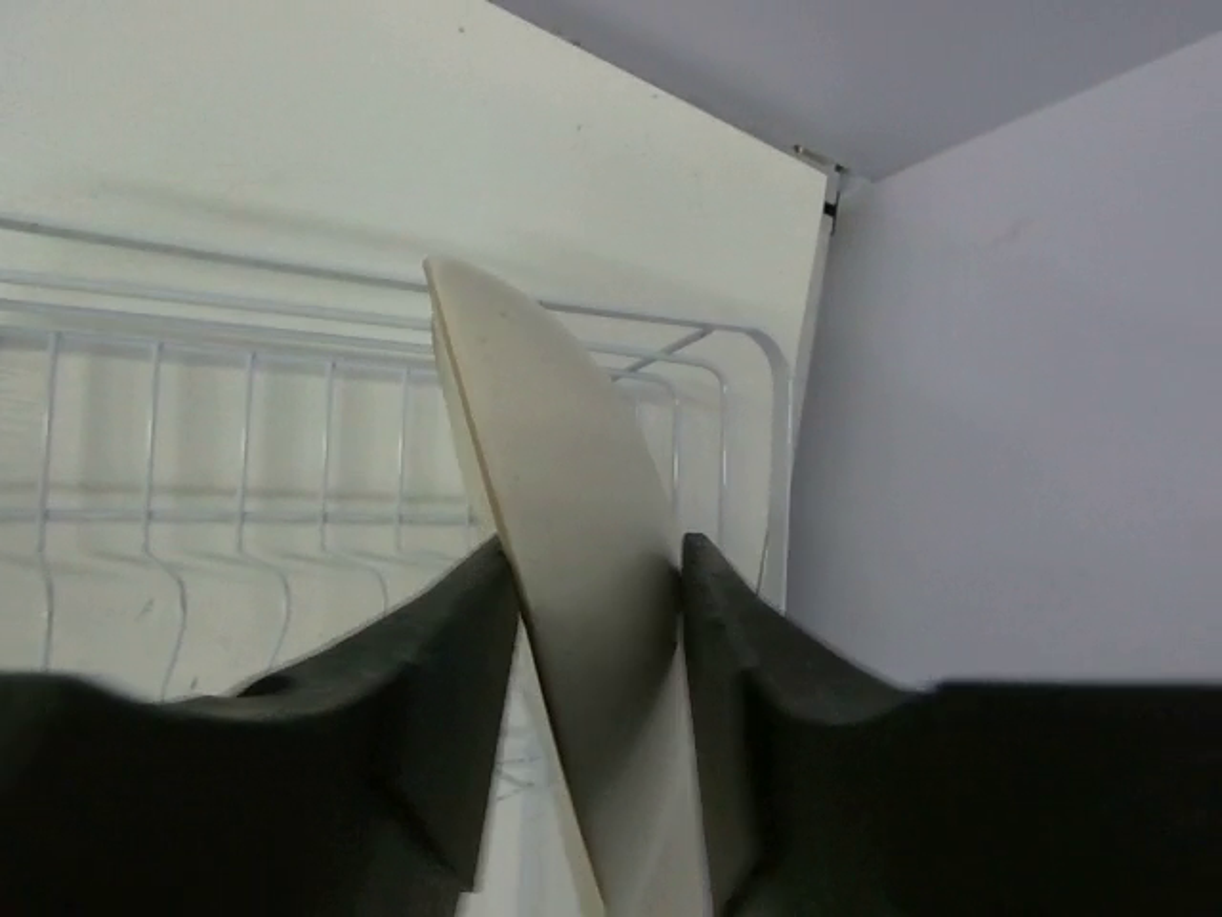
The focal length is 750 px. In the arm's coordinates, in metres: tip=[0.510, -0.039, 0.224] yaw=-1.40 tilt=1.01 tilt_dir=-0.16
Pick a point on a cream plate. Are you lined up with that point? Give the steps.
Cream plate: pixel (571, 554)
Where the gripper would land if lowered straight down: (599, 547)
Gap right in the picture ~ -0.012 m
Gap up in the picture ~ 0.000 m
Picture right, in the arm's axes = (cos(yaw), sin(yaw)) = (cos(-1.40), sin(-1.40)) = (0.170, -0.985)
Picture up, in the arm's axes = (-sin(yaw), cos(yaw)) = (0.985, 0.170)
Move = gap right * picture right + gap up * picture up = -0.012 * (0.170, -0.985) + 0.000 * (0.985, 0.170) = (-0.002, 0.012) m
Goal = tip + move = (0.510, -0.039) + (-0.002, 0.012) = (0.508, -0.027) m
Distance to move = sqrt((-0.002)**2 + 0.012**2) = 0.012 m
Lined up (within 0.02 m)? 0.012 < 0.02, so yes
